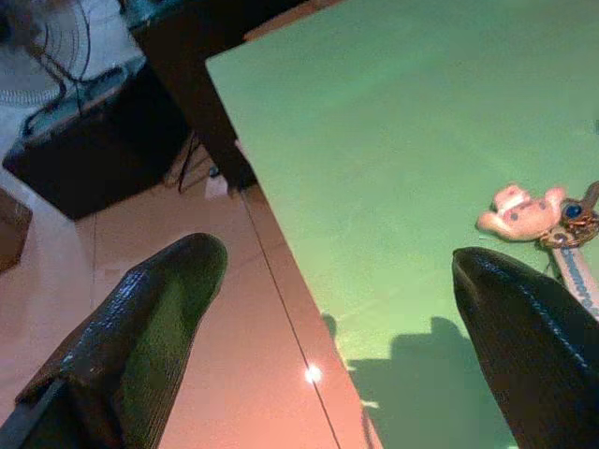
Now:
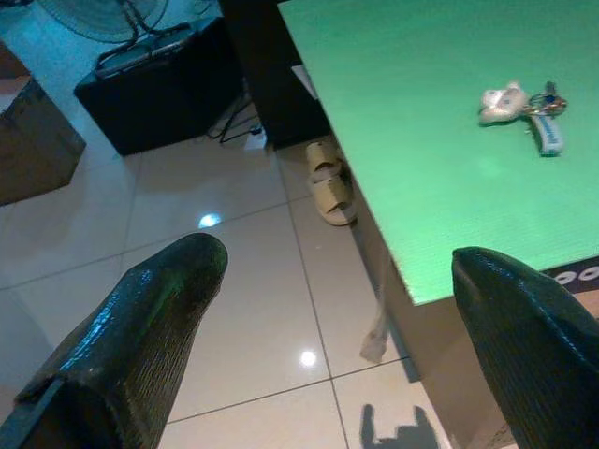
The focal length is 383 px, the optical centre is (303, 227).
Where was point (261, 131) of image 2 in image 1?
[220, 174]
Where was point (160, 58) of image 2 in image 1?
[94, 111]
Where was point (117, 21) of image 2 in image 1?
[39, 79]
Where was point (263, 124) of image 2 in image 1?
[219, 167]
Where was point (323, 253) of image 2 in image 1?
[311, 309]
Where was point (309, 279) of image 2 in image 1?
[300, 342]
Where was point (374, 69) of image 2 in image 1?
[338, 150]
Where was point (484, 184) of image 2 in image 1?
hidden
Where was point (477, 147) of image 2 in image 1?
hidden
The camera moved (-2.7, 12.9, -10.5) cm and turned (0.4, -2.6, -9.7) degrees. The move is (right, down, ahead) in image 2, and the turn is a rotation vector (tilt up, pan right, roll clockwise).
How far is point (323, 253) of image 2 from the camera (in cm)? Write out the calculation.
Same point in image 1: (311, 309)
Lens distortion: small
Corrected for the turn = (311, 309) rotated by (-0.4, 2.6, 9.7) degrees = (314, 314)
Parallax in y = 314 - 253 = 61 px
Pixels from centre = 314 - 227 = 87 px
Depth = (focal length * move down - pixels from centre * move ahead) / parallax = (383 * 12.9 - 87 * (-10.5)) / 61 = (4940.7 - (-913.5)) / 61 = 5854.2 / 61 = 96.0 cm
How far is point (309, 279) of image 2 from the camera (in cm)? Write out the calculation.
Same point in image 1: (300, 342)
Lens distortion: small
Corrected for the turn = (300, 342) rotated by (-0.4, 2.6, 9.7) degrees = (298, 344)
Parallax in y = 344 - 279 = 65 px
Pixels from centre = 344 - 227 = 117 px
Depth = (focal length * move down - pixels from centre * move ahead) / parallax = (383 * 12.9 - 117 * (-10.5)) / 65 = (4940.7 - (-1228.5)) / 65 = 6169.2 / 65 = 94.9 cm
